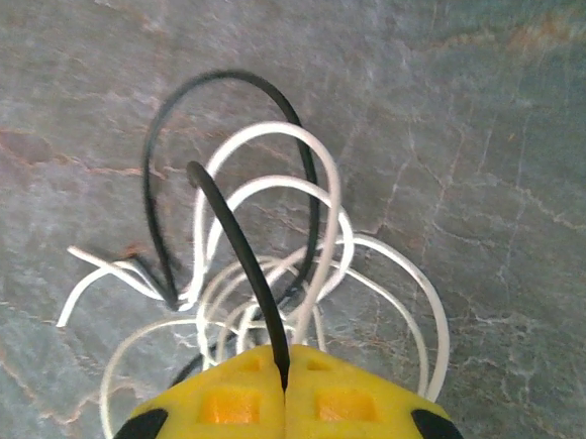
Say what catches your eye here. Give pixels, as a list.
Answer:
- cables [264, 211]

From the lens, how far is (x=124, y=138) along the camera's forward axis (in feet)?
0.591

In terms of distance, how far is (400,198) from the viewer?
127 mm

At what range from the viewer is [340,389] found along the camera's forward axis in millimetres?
71

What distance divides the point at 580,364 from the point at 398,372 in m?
0.047

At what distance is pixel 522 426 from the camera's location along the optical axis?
4.22 inches

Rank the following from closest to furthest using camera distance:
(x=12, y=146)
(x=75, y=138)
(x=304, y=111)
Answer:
(x=304, y=111)
(x=75, y=138)
(x=12, y=146)

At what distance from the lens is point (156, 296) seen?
0.163 meters

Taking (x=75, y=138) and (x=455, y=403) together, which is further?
(x=75, y=138)

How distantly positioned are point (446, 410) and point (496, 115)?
3.48 inches

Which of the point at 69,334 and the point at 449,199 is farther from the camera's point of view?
the point at 69,334

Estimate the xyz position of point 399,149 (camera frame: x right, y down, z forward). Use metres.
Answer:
(0.035, -0.023, 0.129)

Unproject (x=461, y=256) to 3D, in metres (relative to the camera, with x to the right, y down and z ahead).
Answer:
(0.050, 0.011, 0.118)

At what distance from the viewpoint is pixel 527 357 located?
0.356 ft

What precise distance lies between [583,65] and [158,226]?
156 mm

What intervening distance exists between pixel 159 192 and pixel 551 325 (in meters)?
0.147

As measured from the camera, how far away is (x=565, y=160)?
11.0 centimetres

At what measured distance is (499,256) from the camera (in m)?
0.114
